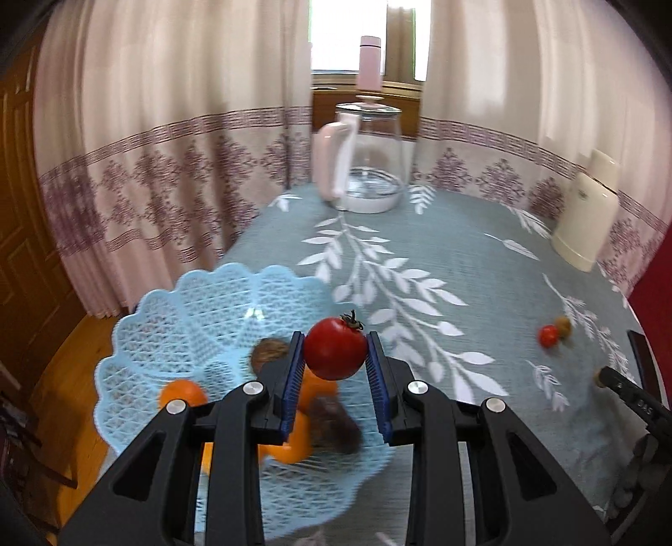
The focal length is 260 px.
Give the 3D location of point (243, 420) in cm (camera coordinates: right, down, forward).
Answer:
(-2.5, 4.0, 6.0)

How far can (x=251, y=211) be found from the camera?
2.224 ft

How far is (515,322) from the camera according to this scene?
25.5cm

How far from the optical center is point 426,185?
1.818 feet

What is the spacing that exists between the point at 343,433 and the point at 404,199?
45.9 centimetres

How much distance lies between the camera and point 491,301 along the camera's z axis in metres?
0.28

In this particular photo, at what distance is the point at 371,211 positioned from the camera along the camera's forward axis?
443mm

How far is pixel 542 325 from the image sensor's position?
0.813 ft

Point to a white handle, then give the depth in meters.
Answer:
(332, 162), 0.370 meters

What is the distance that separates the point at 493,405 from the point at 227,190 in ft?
2.49

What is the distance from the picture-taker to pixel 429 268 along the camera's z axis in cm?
32.7

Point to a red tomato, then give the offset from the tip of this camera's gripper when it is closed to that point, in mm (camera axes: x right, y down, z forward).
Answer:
(334, 353), offset (1, -2, -27)

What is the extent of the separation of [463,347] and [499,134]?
553 millimetres

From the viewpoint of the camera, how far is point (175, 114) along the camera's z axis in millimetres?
504

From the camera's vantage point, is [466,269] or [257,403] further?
[466,269]

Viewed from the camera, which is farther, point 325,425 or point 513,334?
point 513,334

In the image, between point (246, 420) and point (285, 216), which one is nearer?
point (246, 420)

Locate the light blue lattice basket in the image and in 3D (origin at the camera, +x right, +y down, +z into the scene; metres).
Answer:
(176, 319), at (-0.138, 0.039, 0.196)

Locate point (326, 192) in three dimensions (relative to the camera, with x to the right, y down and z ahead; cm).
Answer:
(-1.1, -13.3, 40.1)

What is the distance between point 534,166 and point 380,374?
700mm
